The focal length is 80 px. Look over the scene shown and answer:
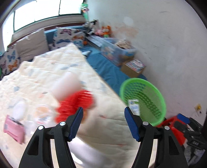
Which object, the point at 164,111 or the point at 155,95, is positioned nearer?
the point at 164,111

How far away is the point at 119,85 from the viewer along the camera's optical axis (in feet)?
2.442

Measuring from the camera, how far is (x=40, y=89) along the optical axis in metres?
0.229

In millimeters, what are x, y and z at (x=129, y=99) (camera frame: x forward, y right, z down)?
(520, 179, 78)

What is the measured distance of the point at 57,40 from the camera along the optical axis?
1033mm

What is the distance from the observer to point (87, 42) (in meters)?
1.311

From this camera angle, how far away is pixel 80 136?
169 mm

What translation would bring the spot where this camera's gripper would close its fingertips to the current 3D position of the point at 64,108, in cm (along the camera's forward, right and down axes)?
(1.3, -7.7, 0.8)

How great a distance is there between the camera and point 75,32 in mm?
1122

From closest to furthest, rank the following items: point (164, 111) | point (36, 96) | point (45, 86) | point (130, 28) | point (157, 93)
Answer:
point (36, 96)
point (45, 86)
point (164, 111)
point (157, 93)
point (130, 28)

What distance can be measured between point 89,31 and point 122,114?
160.2 cm

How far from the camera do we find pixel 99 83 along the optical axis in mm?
293

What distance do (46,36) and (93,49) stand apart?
92.6 centimetres

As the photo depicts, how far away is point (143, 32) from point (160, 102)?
85.3cm

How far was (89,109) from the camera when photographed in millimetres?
222

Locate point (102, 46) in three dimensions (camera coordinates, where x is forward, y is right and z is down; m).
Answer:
(0.999, -0.007, -0.574)

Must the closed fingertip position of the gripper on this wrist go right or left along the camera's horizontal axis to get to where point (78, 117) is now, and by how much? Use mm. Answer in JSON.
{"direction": "left", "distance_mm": 32}

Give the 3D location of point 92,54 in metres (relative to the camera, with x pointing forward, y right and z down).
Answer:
(1.067, -0.154, -0.480)

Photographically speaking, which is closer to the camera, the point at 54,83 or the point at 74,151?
the point at 74,151

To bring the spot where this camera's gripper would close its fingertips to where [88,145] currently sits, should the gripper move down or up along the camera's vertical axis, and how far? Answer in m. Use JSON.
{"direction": "down", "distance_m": 0.106}

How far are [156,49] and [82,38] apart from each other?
1.232 metres

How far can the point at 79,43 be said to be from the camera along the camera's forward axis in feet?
3.877

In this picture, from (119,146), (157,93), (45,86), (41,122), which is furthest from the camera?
(157,93)

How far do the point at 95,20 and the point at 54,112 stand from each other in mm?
1593

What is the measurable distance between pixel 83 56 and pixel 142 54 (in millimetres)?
810

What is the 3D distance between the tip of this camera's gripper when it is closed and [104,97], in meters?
0.126

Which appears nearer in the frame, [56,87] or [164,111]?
[56,87]
